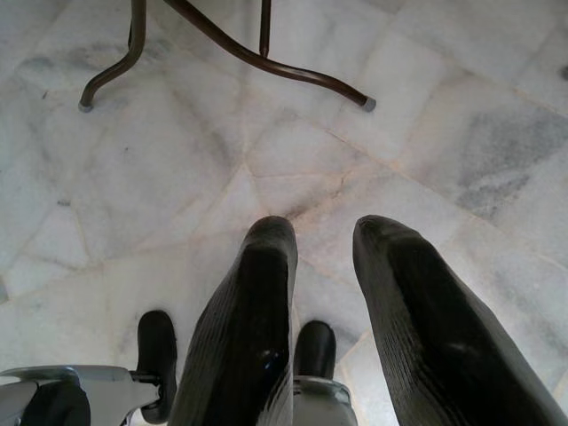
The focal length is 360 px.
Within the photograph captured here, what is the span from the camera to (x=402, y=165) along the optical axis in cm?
69.6

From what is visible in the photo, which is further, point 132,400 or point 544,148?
point 544,148

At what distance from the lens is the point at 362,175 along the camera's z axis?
702mm

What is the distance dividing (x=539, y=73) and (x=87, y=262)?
993 millimetres

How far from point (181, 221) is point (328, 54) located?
471 millimetres

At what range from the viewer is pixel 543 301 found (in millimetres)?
617

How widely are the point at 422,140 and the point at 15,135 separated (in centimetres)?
92.5

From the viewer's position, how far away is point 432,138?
70.0cm

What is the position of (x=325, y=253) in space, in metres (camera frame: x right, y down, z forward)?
(0.080, 0.080, 0.680)

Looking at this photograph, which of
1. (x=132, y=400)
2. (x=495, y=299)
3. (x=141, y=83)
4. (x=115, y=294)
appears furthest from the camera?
(x=141, y=83)

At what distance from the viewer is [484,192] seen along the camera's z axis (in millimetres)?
667

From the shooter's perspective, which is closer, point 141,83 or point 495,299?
point 495,299

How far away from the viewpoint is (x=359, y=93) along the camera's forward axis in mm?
692

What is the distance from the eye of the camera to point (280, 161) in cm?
72.9

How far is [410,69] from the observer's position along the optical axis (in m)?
0.738

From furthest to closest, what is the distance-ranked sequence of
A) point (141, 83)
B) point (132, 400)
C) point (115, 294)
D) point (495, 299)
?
point (141, 83), point (115, 294), point (495, 299), point (132, 400)

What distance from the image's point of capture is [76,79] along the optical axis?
2.836 feet

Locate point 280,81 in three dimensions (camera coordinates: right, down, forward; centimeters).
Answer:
(-0.4, -27.9, 76.8)

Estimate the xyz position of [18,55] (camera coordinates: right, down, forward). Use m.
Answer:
(-0.670, -0.396, 0.907)

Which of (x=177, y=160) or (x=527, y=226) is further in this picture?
(x=177, y=160)

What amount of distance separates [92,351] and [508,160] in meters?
0.882

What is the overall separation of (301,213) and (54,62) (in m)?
0.733

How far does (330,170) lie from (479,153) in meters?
0.286
